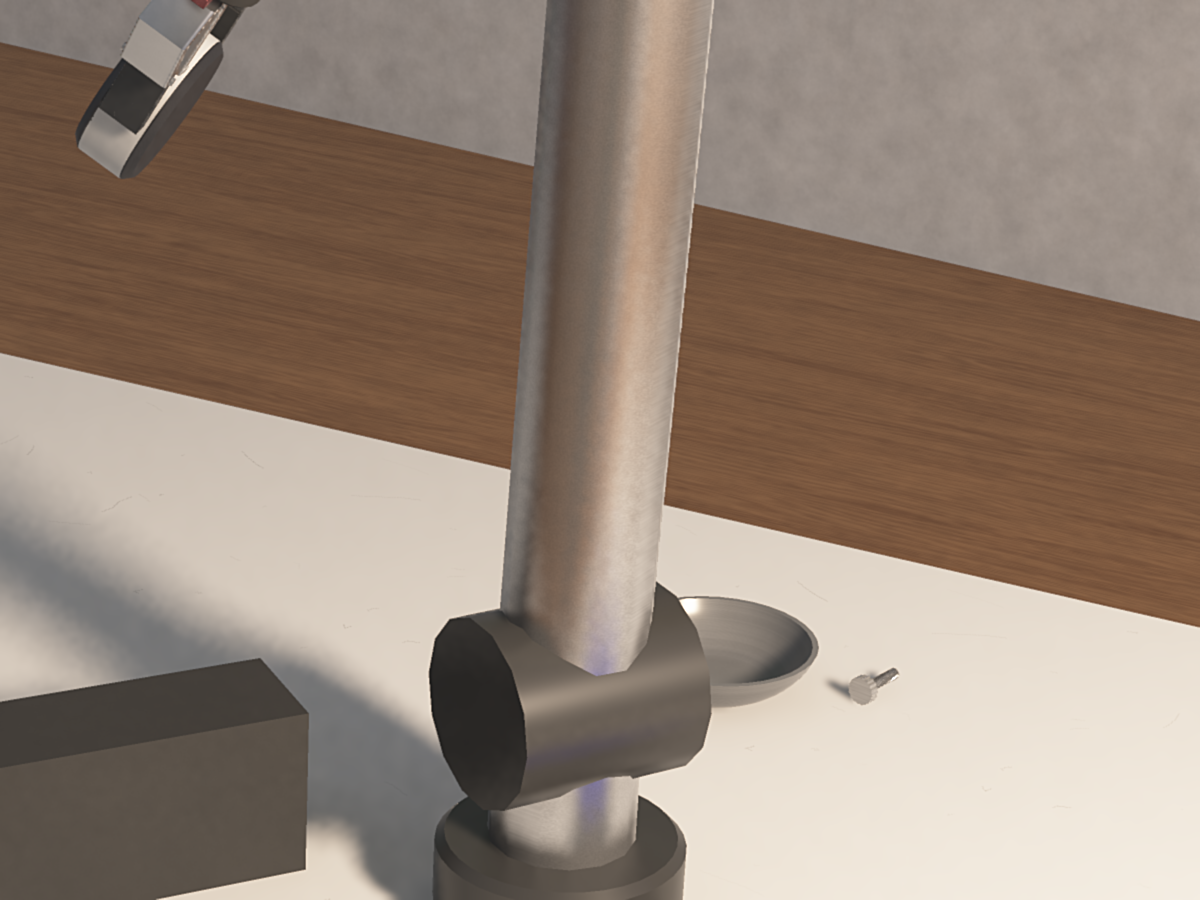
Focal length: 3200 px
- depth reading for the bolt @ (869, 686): 156 cm
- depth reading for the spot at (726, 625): 161 cm
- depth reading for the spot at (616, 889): 132 cm
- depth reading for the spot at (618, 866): 134 cm
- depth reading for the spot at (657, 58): 119 cm
